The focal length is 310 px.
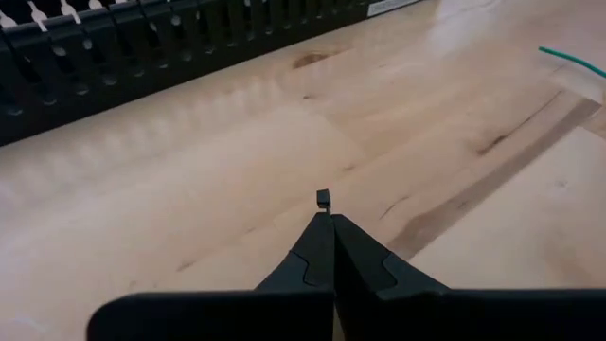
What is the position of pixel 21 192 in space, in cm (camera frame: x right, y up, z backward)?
(-11.4, -0.8, -12.1)

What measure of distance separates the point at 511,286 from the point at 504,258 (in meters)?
0.011

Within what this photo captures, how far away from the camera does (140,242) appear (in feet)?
0.360

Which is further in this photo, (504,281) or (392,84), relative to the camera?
(392,84)

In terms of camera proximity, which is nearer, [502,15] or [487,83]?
[487,83]

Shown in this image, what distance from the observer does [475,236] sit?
0.387 feet

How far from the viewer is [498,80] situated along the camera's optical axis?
19.5 cm

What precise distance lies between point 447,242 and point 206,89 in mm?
148

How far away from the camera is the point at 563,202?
0.131 metres

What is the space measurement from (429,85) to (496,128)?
0.047 metres

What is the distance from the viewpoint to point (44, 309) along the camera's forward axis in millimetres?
93

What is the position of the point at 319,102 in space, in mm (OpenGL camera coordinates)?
(8, 40, -173)

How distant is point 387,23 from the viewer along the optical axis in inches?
9.80

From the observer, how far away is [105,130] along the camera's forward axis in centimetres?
15.0

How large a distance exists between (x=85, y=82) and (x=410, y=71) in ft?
0.610

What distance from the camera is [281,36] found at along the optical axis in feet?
0.690

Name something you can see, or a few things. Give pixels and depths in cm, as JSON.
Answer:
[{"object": "ziptie", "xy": [323, 198], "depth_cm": 12.5}]

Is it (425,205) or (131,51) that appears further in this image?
(131,51)
